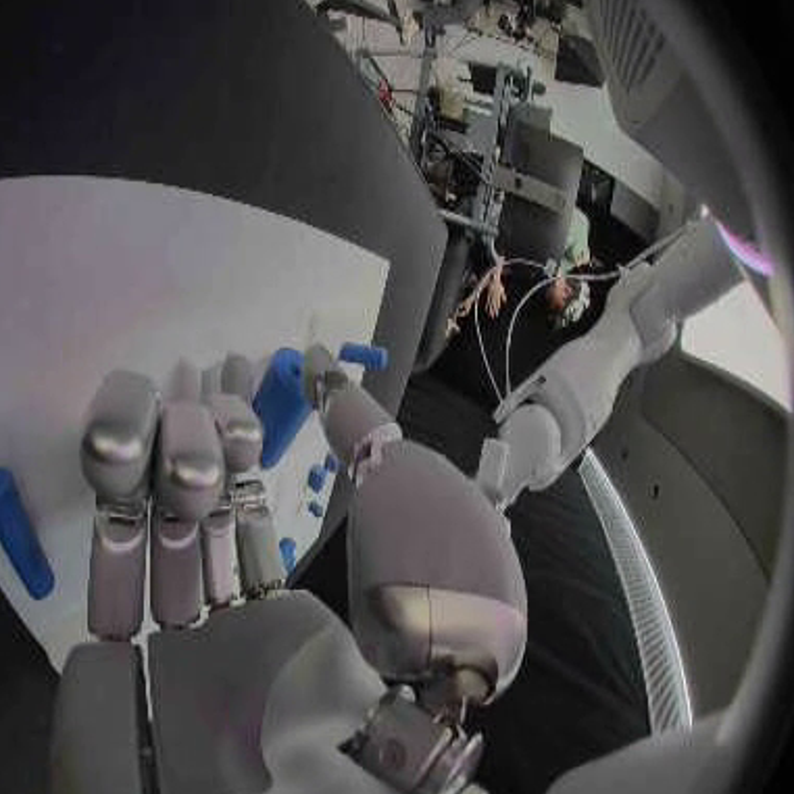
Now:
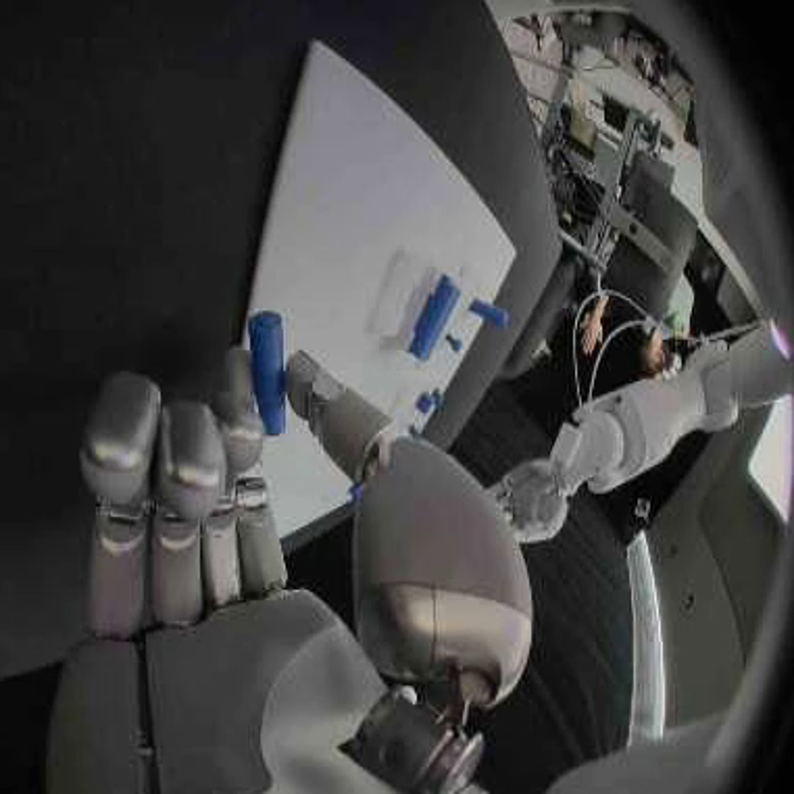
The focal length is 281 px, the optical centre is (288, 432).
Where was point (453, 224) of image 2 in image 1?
[274, 281]
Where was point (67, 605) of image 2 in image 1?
out of view
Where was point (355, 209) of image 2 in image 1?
[72, 370]
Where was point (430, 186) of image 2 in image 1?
[207, 255]
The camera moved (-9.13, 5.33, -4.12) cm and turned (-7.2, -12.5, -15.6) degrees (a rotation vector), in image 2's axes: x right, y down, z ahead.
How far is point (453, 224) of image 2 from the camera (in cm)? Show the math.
In image 1: (274, 281)
Lens distortion: too large to triangulate
Depth ≈ 18.8 cm
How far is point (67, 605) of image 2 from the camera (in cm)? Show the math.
In image 1: out of view, so can't triangulate
Depth ≈ 20.3 cm
